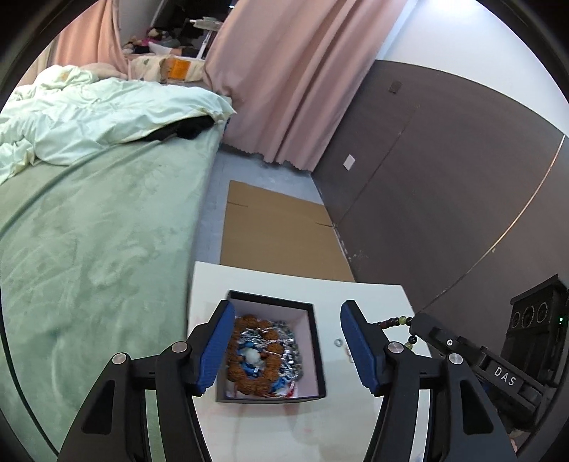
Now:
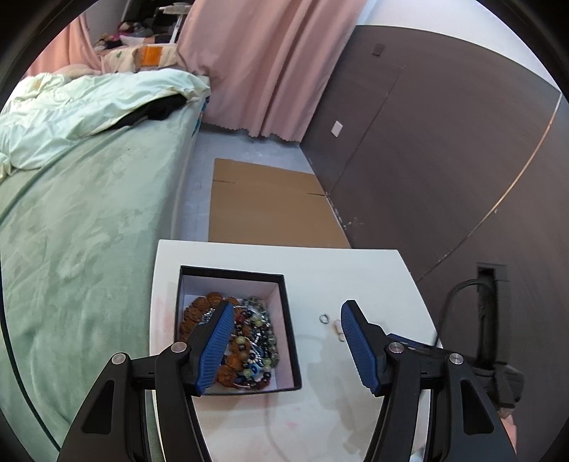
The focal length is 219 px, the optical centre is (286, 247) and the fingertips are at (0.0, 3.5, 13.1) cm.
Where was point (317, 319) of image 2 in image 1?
[332, 342]
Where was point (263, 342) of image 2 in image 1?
[290, 359]
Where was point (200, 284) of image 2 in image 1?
[239, 306]
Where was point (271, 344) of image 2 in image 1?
[297, 361]
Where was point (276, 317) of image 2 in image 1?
[302, 339]
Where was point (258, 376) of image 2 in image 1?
[285, 387]
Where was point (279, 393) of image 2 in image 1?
[300, 403]
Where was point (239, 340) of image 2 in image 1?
[272, 357]
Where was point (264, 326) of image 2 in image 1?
[291, 345]
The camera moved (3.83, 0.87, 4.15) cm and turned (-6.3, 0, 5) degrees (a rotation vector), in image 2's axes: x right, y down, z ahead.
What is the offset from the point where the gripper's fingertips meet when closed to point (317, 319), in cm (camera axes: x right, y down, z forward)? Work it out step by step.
Match in image 1: (332, 342)
Lens distortion: too large to triangulate
Estimated depth ≈ 26.3 cm
Right of the camera ≈ 4.0 cm
Down from the camera ≈ 9.1 cm
Offset = (right, down, depth) - fingertips = (4.0, 9.1, 26.3) - (0.0, 3.5, 13.1) = (4.0, 5.6, 13.2) cm
Between the fingers? no
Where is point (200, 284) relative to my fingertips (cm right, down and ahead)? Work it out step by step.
Match in image 1: (239, 306)
Lens distortion: too large to triangulate
Estimated depth ≈ 20.5 cm
Right of the camera ≈ -8.5 cm
Down from the camera ≈ 3.7 cm
Offset = (right, down, depth) - fingertips = (-8.5, 3.7, 20.5) - (0.0, 3.5, 13.1) = (-8.5, 0.2, 7.4) cm
Between the fingers? no
